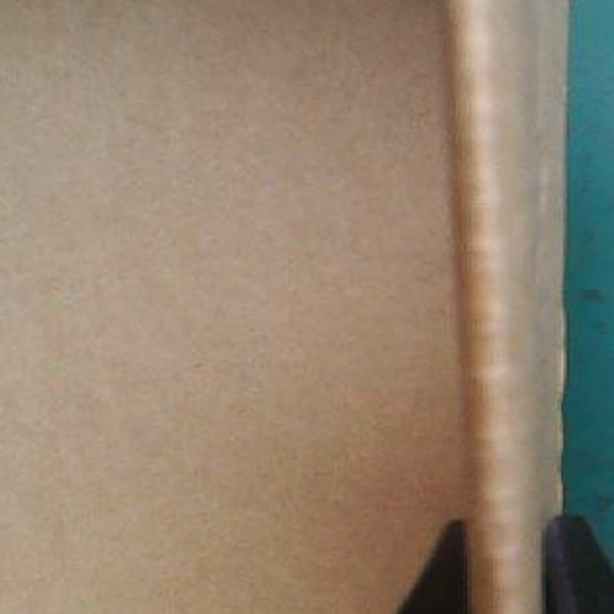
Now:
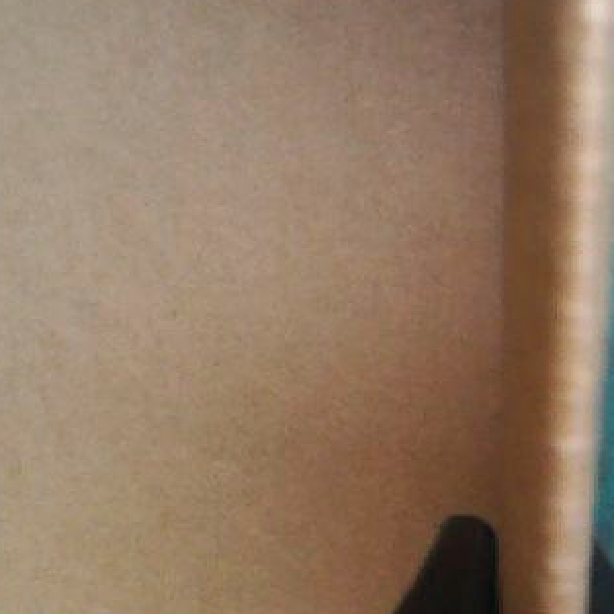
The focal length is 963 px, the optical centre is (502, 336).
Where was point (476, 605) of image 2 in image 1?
on the gripper
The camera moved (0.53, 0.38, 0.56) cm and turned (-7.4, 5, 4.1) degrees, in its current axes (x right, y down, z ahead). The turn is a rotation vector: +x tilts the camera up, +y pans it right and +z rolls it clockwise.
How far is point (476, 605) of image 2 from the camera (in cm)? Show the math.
Match in image 1: it moves with the camera, so can't triangulate
Depth ≈ 9.5 cm
